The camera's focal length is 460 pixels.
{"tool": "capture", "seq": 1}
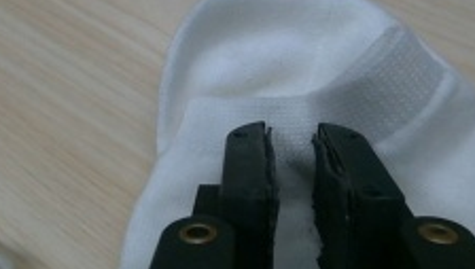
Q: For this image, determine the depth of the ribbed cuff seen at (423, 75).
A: 0.097 meters
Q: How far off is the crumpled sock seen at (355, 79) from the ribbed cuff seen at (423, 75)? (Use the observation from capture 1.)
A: 0.014 meters
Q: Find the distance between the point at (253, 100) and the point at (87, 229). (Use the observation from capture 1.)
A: 0.054 meters
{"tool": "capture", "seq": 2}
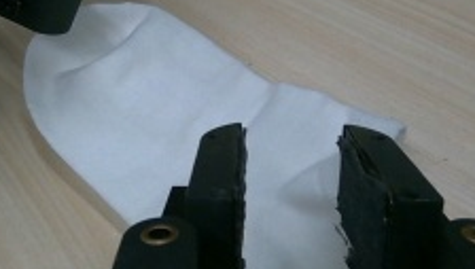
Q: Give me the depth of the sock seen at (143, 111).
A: 0.194 meters
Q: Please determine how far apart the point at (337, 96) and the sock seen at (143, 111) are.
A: 0.081 meters
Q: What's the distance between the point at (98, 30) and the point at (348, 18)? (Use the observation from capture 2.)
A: 0.116 meters
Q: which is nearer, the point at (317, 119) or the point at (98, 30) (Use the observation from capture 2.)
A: the point at (317, 119)
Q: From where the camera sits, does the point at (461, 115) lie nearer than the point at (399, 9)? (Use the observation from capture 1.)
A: yes
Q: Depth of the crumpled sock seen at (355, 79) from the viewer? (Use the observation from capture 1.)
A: 0.099 meters
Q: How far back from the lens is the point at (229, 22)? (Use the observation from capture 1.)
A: 0.118 meters
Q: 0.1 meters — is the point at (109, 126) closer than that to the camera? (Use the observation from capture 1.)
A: no
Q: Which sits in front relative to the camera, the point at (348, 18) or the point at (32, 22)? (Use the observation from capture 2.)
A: the point at (32, 22)
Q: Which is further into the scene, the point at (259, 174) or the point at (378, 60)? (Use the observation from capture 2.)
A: the point at (378, 60)
